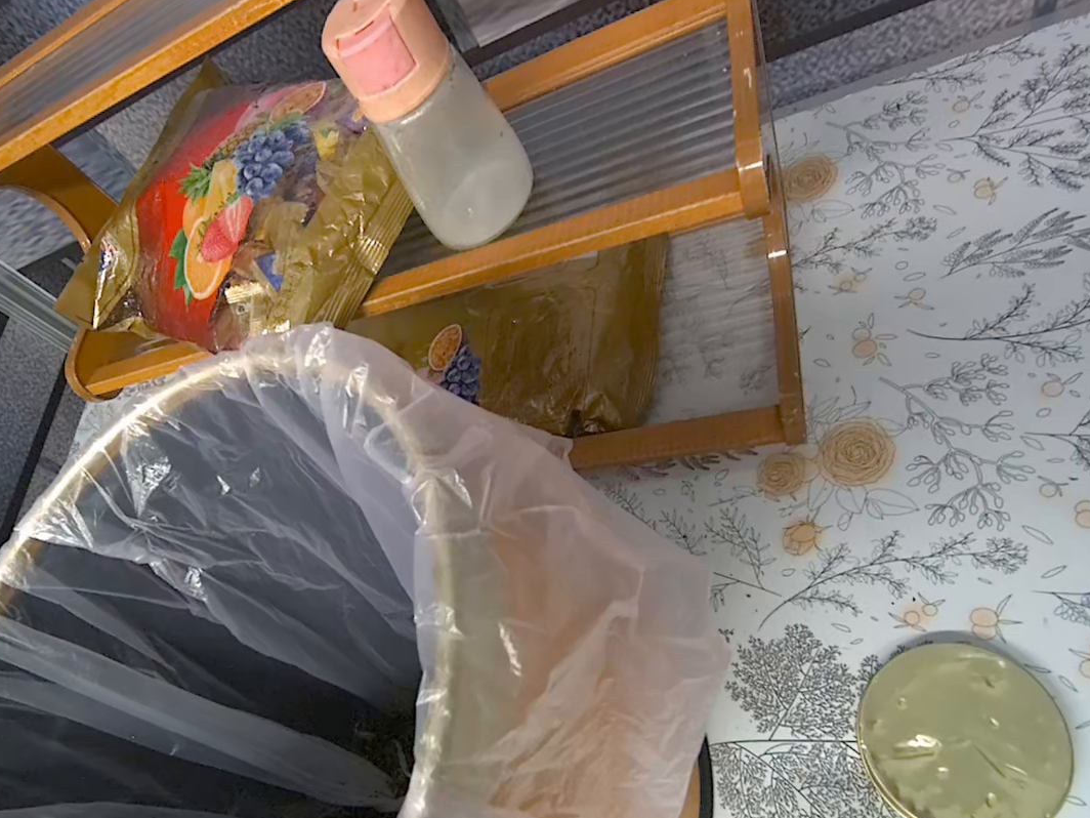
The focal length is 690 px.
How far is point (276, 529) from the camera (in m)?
0.320
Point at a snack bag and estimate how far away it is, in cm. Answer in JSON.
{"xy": [243, 243], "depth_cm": 39.9}
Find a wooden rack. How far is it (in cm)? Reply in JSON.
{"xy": [632, 110], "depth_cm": 36.5}
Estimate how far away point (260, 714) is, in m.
0.368
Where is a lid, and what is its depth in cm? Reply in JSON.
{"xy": [386, 46], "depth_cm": 29.6}
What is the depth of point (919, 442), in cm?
38.5
